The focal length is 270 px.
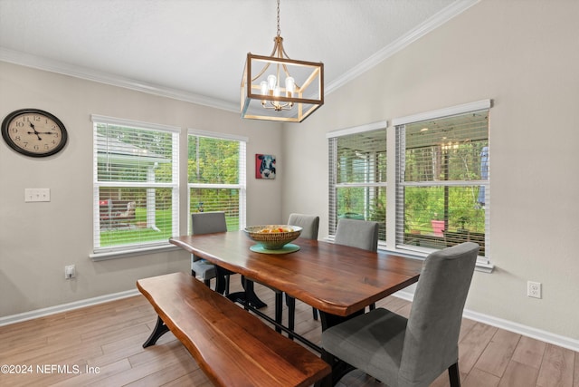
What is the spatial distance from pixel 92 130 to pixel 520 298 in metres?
4.58

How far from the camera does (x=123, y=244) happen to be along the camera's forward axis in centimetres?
324

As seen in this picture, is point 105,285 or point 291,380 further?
point 105,285

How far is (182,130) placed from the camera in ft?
12.0

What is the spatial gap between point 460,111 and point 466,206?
0.95 m

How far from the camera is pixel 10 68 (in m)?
2.55

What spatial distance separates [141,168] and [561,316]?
14.5ft

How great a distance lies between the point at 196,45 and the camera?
9.20 ft

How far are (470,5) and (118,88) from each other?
384cm

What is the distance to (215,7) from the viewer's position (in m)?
2.31

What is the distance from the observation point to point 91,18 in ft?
7.48

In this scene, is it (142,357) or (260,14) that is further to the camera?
(260,14)

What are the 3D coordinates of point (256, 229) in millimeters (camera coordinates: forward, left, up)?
(2305, 284, -311)

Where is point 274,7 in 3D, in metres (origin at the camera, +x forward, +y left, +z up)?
(2.39, 0.13, 1.65)

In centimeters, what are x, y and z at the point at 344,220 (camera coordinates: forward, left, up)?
(260, -53, -26)

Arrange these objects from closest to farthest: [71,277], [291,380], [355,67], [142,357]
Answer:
1. [291,380]
2. [142,357]
3. [71,277]
4. [355,67]

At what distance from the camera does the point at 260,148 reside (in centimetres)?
447

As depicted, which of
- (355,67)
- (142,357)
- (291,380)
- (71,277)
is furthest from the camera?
(355,67)

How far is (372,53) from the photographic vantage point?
326 centimetres

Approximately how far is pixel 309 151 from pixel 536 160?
2674mm

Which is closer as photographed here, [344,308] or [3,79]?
[344,308]

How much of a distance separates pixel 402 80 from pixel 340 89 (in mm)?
918

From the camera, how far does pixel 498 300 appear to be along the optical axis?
2.48 meters
